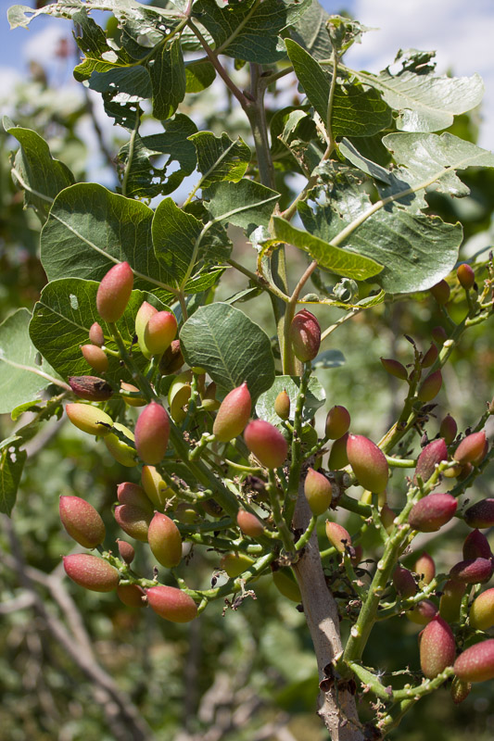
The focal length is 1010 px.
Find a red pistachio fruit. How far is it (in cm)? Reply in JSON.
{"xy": [368, 463], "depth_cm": 34.5}
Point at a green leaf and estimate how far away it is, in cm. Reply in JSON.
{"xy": [75, 323], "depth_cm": 36.8}
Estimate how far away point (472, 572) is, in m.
0.344
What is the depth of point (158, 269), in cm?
37.8
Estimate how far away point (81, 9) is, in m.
0.378
